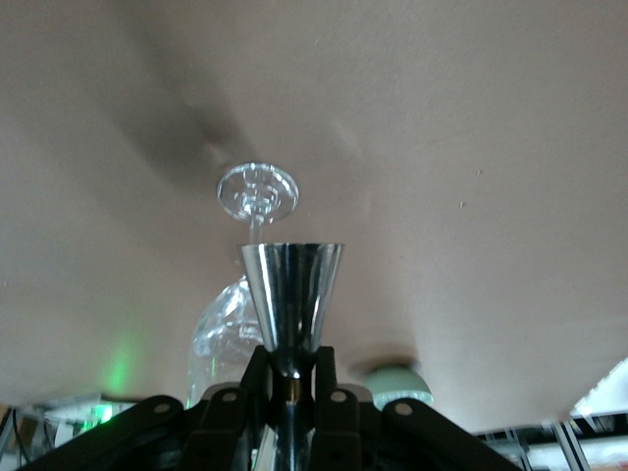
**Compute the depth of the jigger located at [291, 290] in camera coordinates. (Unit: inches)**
4.9 inches

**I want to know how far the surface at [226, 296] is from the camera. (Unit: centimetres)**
24.9 centimetres

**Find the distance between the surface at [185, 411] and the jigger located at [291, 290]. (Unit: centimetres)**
5.0 centimetres

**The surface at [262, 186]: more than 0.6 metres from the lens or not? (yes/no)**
no

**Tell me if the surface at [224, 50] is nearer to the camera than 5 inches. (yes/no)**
no

